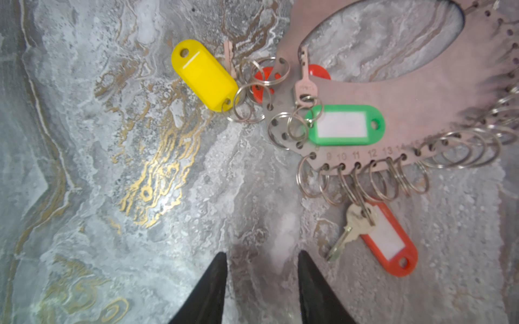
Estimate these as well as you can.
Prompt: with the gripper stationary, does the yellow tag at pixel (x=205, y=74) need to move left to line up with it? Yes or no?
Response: no

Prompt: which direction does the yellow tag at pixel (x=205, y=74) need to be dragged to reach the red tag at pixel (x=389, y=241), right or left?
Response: right

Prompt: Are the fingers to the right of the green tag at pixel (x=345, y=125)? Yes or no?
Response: no

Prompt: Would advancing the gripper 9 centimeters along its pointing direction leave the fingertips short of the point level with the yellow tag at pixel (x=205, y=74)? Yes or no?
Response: no

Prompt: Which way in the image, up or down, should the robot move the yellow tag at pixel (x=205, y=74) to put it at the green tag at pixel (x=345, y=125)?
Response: down

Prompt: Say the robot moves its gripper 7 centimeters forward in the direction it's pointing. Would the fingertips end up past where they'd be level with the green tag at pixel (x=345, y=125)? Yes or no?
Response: yes

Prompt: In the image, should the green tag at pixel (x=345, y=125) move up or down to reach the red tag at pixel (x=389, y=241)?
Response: down

